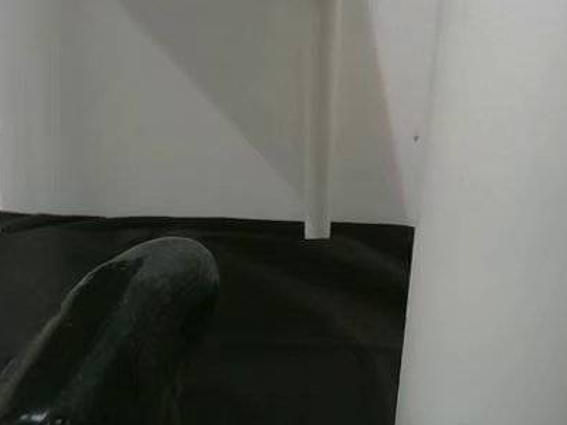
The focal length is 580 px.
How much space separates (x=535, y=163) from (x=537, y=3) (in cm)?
1.7

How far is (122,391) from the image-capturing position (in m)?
0.066

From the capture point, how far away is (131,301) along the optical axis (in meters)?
0.073

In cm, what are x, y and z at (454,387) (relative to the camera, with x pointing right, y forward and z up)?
(2.1, 7.0, -2.2)

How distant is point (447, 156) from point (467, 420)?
33mm

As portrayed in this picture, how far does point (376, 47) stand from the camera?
0.606m

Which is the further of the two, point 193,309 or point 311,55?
point 311,55

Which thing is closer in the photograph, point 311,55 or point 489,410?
point 489,410

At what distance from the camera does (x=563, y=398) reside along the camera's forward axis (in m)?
0.065

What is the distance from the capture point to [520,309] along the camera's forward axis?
6.4cm

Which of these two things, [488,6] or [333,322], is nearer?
[488,6]

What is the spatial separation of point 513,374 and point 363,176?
587mm

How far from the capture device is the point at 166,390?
76mm

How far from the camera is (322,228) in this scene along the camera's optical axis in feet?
1.982

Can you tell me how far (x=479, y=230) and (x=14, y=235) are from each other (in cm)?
54.9

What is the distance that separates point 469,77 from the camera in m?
0.063

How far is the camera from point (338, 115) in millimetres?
630

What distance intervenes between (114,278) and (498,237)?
4.9 cm

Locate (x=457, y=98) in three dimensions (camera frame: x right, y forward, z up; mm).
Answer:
(20, 65, 13)

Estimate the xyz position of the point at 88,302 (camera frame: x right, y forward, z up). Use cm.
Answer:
(-2.4, 7.3, -1.1)

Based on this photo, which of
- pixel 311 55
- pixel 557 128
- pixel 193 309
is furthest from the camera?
pixel 311 55

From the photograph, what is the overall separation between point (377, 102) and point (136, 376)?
58.4 centimetres

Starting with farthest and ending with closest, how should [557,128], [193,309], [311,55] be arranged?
[311,55], [193,309], [557,128]
